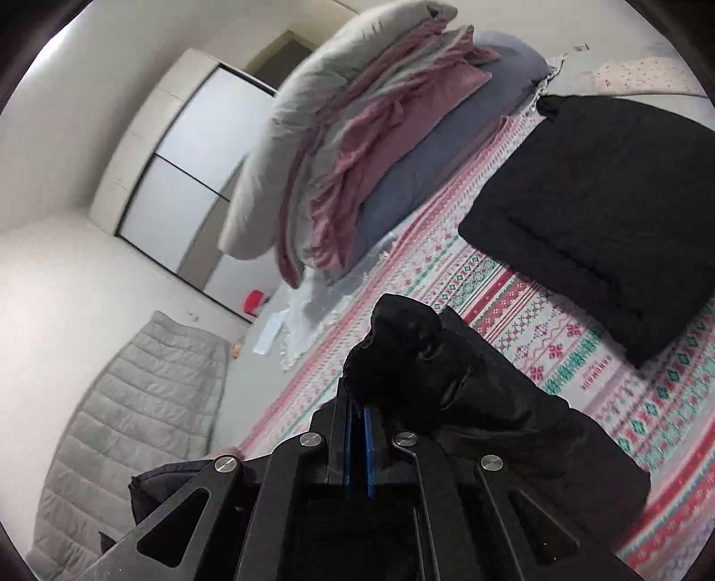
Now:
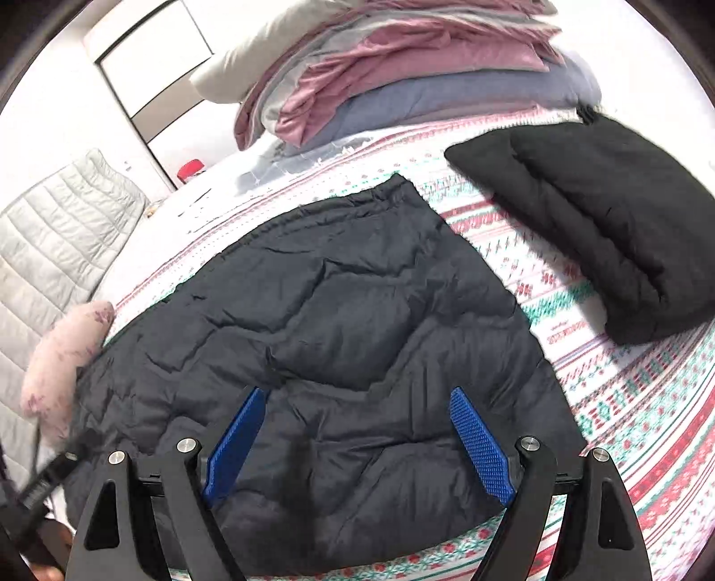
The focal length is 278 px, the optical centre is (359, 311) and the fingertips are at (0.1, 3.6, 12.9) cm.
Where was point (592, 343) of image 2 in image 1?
[619, 372]
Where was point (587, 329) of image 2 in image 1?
[613, 360]
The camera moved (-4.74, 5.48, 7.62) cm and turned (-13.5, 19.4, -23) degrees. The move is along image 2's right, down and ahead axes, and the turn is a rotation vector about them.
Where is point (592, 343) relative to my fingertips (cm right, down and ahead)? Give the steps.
Same point in image 1: (619, 372)
Lens distortion: large, but it mostly cancels out here
Corrected for the turn = (619, 372) rotated by (13.5, -19.4, 23) degrees = (454, 360)
Shift in x = 454 - 592 = -138 px
Pixels from centre = 454 - 359 = 95 px
Depth = (focal length × move right - pixels from centre × move ahead) / shift = (278 × (-4.74) - 95 × 7.62) / (-138) = (-1317.72 - 723.9) / (-138) = -2041.62 / (-138) = 14.8 cm
Right of the camera ≈ 17.0 cm
Down from the camera ≈ 2.3 cm
Offset = (right, down, depth) - fingertips = (17.0, 2.3, 14.8) - (0.1, 3.6, 12.9) = (16.9, -1.3, 1.9) cm
Between the fingers? no
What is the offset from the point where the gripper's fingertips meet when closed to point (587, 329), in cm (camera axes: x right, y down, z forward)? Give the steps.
Same point in image 1: (613, 360)
Lens distortion: large, but it mostly cancels out here
Corrected for the turn = (613, 360) rotated by (13.5, -19.4, 23) degrees = (455, 350)
Shift in x = 455 - 587 = -132 px
Pixels from centre = 455 - 359 = 96 px
Depth = (focal length × move right - pixels from centre × move ahead) / shift = (278 × (-4.74) - 96 × 7.62) / (-132) = (-1317.72 - 731.52) / (-132) = -2049.24 / (-132) = 15.5 cm
Right of the camera ≈ 17.1 cm
Down from the camera ≈ 1.3 cm
Offset = (right, down, depth) - fingertips = (17.1, 1.3, 15.5) - (0.1, 3.6, 12.9) = (17.0, -2.3, 2.6) cm
Between the fingers? no
